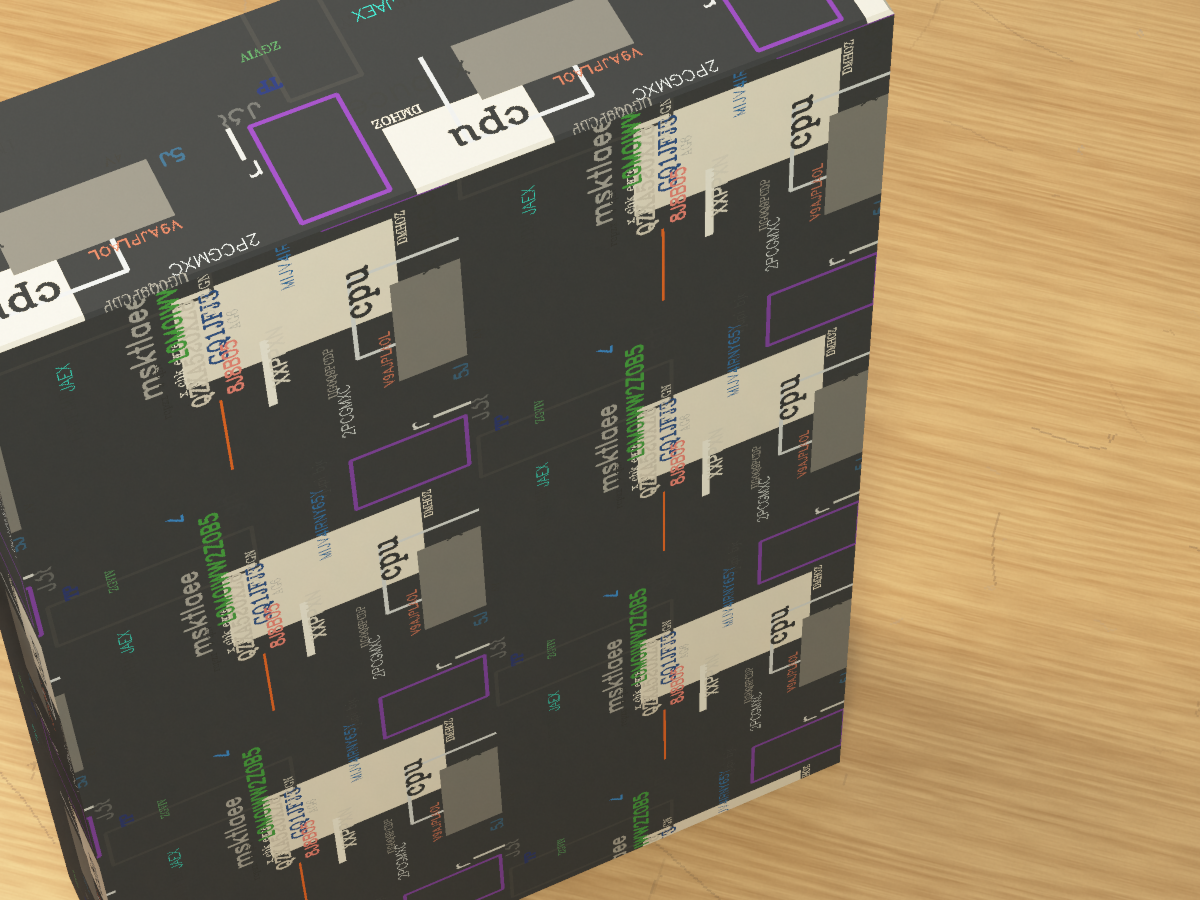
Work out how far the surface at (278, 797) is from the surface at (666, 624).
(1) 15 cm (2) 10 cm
(2) 10 cm
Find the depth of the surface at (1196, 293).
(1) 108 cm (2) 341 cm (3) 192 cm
(1) 108 cm
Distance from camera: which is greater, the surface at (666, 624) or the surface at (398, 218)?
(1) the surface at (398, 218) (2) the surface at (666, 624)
(2) the surface at (666, 624)
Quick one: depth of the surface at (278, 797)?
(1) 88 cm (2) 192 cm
(1) 88 cm
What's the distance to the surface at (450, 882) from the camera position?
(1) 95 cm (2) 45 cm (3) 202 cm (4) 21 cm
(1) 95 cm
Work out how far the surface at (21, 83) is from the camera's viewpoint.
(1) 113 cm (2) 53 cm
(1) 113 cm
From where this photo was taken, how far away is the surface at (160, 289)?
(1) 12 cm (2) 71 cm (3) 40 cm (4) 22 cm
(2) 71 cm
